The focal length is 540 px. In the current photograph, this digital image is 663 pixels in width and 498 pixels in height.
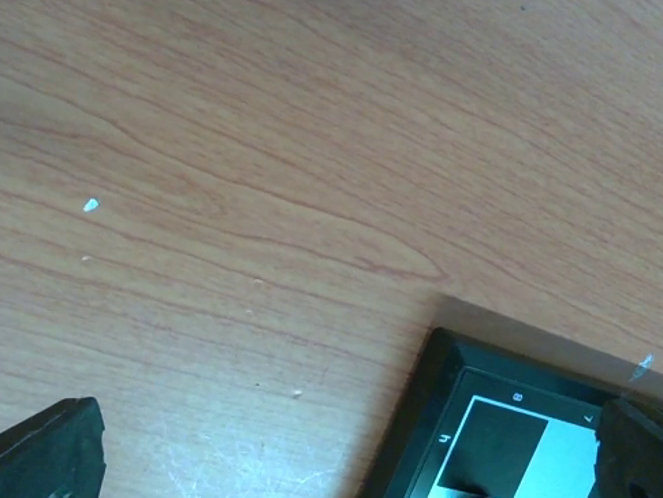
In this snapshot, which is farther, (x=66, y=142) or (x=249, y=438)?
(x=249, y=438)

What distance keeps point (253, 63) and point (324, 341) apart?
0.086m

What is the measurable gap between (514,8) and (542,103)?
3.1cm

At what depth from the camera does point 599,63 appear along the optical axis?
174 mm

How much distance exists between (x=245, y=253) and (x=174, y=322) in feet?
0.094

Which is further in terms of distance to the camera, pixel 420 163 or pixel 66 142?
pixel 420 163

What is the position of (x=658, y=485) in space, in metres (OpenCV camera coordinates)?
(0.047, 0.034, 0.075)

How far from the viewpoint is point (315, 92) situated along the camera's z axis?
153 millimetres

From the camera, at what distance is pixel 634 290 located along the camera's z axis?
0.198 meters

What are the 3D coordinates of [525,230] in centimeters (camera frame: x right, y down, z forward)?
(6.6, -0.6, 18.1)

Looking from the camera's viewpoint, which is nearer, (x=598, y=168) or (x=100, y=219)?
(x=100, y=219)

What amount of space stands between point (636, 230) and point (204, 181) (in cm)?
15.4

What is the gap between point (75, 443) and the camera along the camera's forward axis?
0.289ft

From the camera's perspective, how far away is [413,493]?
0.172 meters

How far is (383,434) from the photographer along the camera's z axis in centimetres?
18.4

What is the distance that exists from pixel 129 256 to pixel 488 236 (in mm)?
112

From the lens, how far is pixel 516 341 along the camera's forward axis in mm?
189

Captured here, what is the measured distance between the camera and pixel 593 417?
7.27 inches

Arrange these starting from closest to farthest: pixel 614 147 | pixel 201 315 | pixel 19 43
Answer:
pixel 19 43
pixel 201 315
pixel 614 147

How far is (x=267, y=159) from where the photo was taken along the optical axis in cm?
15.4

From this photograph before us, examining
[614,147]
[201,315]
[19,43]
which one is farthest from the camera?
[614,147]

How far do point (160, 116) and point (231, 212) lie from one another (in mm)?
32

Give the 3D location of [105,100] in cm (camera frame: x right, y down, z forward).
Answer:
(-5.9, -3.9, 14.0)
